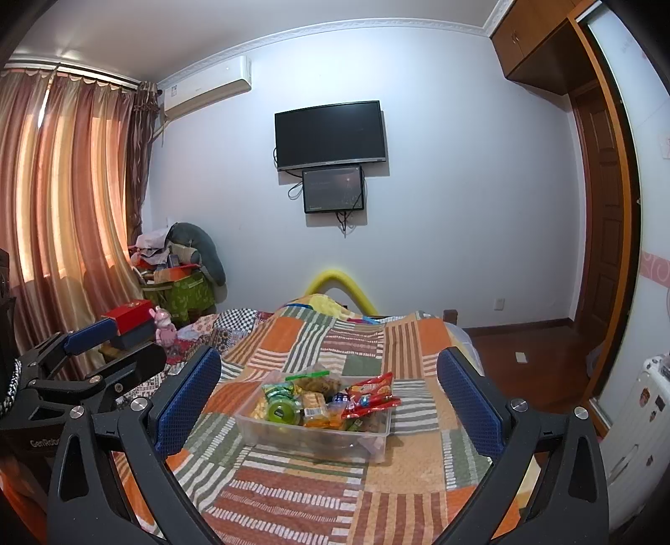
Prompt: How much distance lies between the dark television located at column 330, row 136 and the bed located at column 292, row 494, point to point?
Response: 68.8 in.

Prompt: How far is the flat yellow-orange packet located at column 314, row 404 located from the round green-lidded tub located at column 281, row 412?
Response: 2.1 in.

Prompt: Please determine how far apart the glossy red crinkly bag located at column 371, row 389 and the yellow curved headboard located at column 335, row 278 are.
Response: 55.7 in.

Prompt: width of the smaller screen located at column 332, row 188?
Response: 15.9 in.

